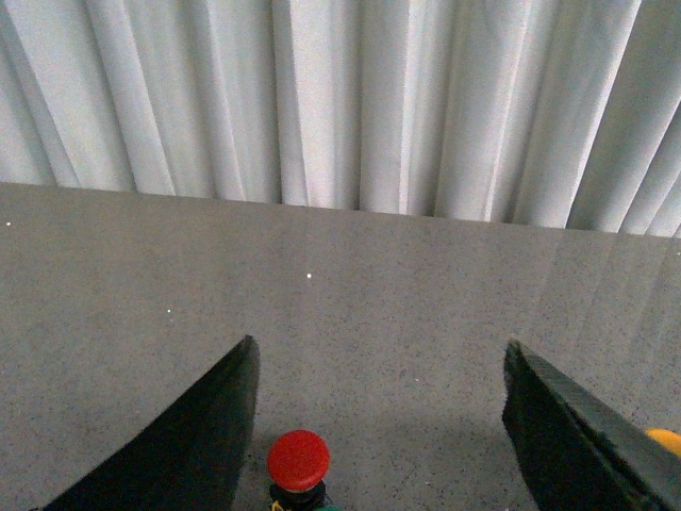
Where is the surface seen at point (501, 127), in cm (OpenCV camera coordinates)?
(23.3, -19.4, 61.0)

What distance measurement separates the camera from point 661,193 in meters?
0.619

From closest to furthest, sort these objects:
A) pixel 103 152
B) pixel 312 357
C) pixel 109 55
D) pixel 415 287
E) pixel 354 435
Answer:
1. pixel 354 435
2. pixel 312 357
3. pixel 415 287
4. pixel 109 55
5. pixel 103 152

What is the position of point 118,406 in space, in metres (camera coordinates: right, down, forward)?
(-0.196, 0.128, 0.372)

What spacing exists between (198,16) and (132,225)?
32.8cm

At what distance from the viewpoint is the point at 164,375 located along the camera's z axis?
40.5 centimetres

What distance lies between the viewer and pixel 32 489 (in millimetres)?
307

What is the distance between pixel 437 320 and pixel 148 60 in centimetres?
56.0

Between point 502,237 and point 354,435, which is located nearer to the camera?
point 354,435

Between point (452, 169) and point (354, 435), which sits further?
point (452, 169)

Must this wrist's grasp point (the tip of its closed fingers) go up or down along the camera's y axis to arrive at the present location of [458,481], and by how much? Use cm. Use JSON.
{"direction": "down", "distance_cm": 14.3}

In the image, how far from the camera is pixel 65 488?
1.010ft

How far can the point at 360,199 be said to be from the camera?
72.2 cm

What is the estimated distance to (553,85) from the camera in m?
0.575

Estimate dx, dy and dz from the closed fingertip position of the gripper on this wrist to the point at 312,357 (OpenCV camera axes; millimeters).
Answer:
(-37, 75, 327)

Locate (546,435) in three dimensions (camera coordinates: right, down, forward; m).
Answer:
(0.040, 0.034, 0.081)

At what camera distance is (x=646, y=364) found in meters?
0.425

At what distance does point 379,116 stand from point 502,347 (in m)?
0.370

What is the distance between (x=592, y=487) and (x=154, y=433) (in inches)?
2.84

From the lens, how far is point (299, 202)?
737 millimetres

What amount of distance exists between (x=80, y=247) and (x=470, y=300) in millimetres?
551

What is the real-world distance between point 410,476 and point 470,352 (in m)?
0.158

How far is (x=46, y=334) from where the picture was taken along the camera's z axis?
451 mm

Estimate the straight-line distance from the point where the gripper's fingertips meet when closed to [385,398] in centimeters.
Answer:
30.1

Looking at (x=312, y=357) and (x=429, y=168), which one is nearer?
(x=312, y=357)

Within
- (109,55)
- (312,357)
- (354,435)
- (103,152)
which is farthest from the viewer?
(103,152)

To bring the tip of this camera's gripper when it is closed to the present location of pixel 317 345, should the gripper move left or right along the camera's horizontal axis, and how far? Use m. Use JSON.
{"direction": "left", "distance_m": 0.032}
